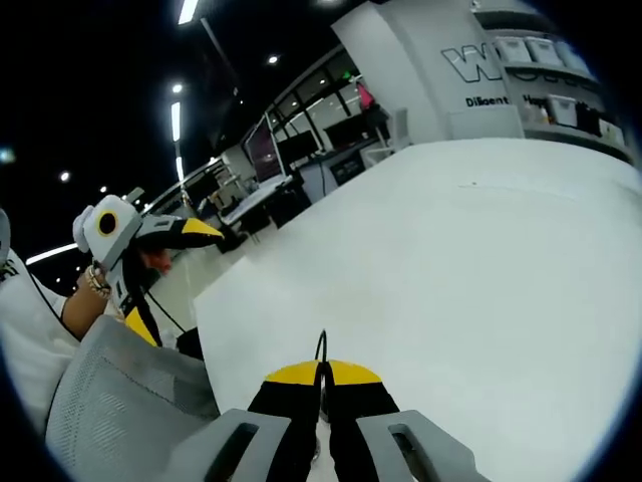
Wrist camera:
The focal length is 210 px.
1. Report the depth value at the surface at (480, 225).
A) 13 centimeters B) 25 centimeters
B) 25 centimeters
2. How far is the surface at (294, 110) from me, looking through this camera?
A) 91 centimeters B) 47 centimeters C) 342 centimeters D) 177 centimeters
C) 342 centimeters
3. How far do you reckon the surface at (480, 225) is from the surface at (461, 244)?
A) 6 centimeters B) 9 centimeters
A) 6 centimeters
4. Which has the larger depth value, the surface at (424, 83) or the surface at (471, 192)?
A) the surface at (424, 83) B) the surface at (471, 192)
A) the surface at (424, 83)
